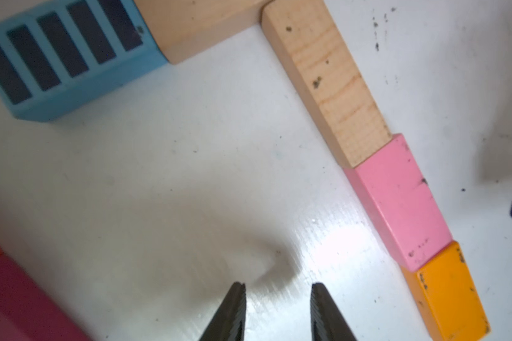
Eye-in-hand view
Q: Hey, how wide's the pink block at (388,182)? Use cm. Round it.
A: The width across the pink block at (388,182) works out to 3 cm.
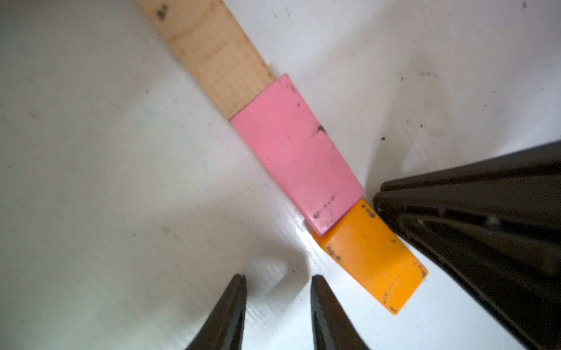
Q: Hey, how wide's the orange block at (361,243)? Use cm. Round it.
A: The width across the orange block at (361,243) works out to 3 cm.
